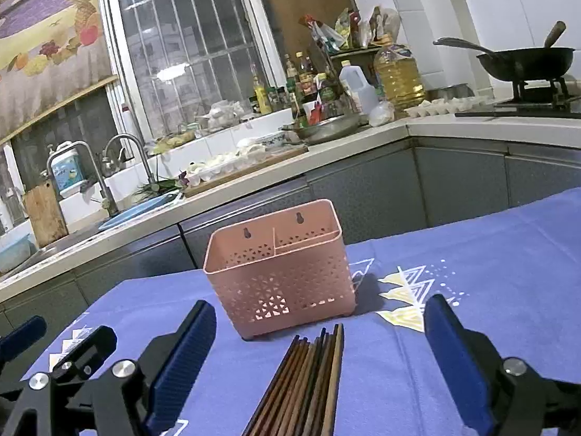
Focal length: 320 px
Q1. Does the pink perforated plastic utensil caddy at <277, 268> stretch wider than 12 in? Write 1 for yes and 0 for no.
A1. 0

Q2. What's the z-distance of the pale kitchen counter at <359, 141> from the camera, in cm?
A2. 93.2 cm.

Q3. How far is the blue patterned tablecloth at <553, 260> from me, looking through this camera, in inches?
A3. 13.1 in.

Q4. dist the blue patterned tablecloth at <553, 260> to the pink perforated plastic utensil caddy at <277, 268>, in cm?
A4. 34.6 cm.

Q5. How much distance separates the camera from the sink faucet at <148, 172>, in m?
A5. 1.108 m.

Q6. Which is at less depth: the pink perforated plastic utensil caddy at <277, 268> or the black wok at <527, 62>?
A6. The pink perforated plastic utensil caddy.

